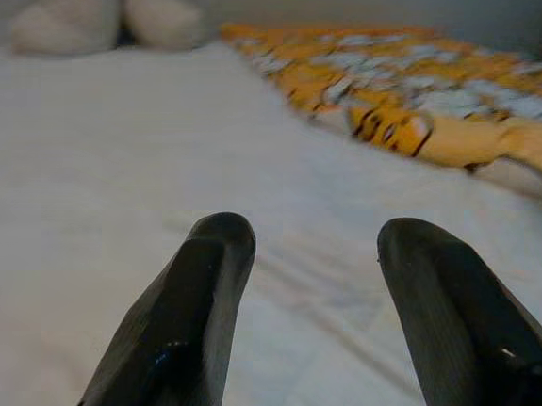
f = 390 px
What's the distance to the surface at <379, 332> from the camera position? 27.8 cm
distance camera the surface at <154, 55> 93.1 cm
Estimate the camera's range to the surface at <313, 217>. 39.1 cm
So how much further back is the surface at <110, 9> than the surface at <415, 131>, then? 42.9 cm
How far away from the viewer does the surface at <519, 188> sit? 42.7 cm
What is the distance between the camera and the surface at <315, 316>? 28.8 cm
Determine the distance from the surface at <110, 9> to the surface at <379, 332>. 98.5 cm
